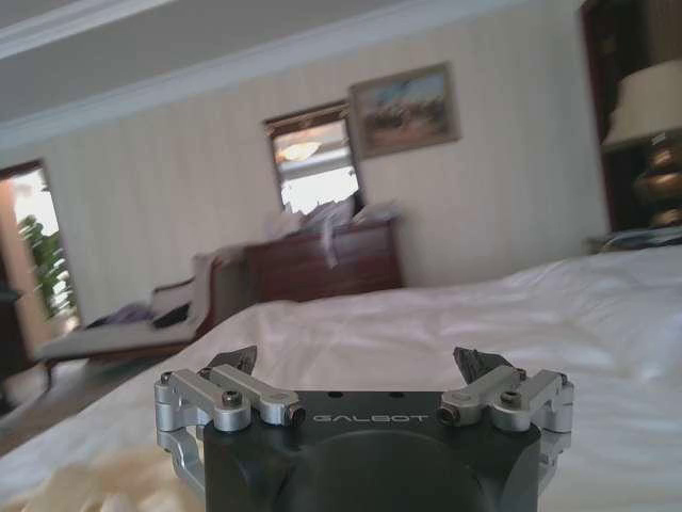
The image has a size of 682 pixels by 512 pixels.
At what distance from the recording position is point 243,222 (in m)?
3.76

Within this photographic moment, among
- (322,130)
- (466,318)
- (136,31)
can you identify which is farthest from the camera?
(322,130)

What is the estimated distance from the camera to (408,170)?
342.4cm

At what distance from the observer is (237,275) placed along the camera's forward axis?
337.4cm

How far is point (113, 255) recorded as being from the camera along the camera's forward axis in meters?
4.08

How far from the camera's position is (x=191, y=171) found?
3.81 m

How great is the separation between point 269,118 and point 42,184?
251.1 cm

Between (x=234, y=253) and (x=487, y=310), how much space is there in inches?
93.10

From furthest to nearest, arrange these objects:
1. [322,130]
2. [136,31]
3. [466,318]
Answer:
[322,130] > [136,31] > [466,318]

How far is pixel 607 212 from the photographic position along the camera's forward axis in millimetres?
3133

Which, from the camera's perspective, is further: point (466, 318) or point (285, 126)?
point (285, 126)

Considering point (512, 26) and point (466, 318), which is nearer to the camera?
point (466, 318)

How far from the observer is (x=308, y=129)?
11.469 feet

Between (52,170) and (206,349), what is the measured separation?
155.92 inches

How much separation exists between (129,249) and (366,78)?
8.907ft

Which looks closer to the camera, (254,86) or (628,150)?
(628,150)

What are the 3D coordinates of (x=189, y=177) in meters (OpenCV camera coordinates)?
(-1.351, -0.748, 3.821)

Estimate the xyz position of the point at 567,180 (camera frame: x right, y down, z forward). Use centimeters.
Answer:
(178.2, -60.3, 319.2)

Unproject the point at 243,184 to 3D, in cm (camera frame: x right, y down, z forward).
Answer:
(-82.7, -67.0, 372.1)

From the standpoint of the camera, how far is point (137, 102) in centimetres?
384.2

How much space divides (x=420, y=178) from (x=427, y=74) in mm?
823

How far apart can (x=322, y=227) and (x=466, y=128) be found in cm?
139.9

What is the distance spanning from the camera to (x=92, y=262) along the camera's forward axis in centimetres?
413.8
